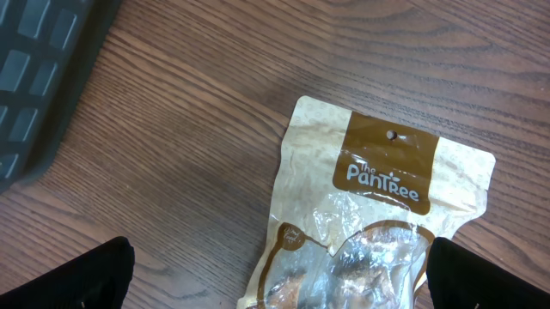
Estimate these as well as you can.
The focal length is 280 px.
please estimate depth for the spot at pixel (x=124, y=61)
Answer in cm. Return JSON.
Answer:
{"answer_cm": 24.1}
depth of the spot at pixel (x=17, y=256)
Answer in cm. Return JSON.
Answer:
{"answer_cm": 26.0}
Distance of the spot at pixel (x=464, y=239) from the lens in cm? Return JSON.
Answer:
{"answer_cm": 21.6}
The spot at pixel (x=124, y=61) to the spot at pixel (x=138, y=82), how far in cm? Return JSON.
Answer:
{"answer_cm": 2.3}
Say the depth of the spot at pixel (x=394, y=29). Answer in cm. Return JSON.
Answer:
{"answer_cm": 21.8}
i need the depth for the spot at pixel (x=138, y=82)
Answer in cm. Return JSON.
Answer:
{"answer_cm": 24.1}
